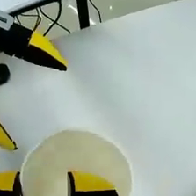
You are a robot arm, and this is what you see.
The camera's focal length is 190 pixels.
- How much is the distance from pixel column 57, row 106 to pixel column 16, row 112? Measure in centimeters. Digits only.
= 8.0
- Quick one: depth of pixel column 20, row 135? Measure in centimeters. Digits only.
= 29.0
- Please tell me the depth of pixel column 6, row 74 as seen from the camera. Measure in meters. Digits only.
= 0.371
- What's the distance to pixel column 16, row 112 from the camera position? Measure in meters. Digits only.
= 0.321
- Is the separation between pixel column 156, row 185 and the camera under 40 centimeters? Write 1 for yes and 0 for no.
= 1
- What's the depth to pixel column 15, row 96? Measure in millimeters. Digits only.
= 345
